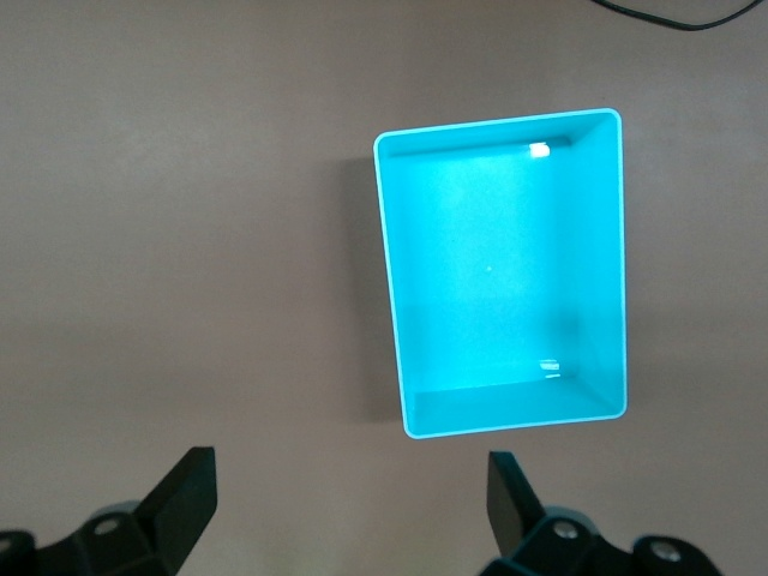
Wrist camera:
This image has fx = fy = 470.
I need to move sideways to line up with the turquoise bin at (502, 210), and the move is 6.0 in to the right.
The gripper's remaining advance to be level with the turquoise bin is 16.0 in.
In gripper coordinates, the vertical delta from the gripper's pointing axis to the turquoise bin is 4.3 in up.
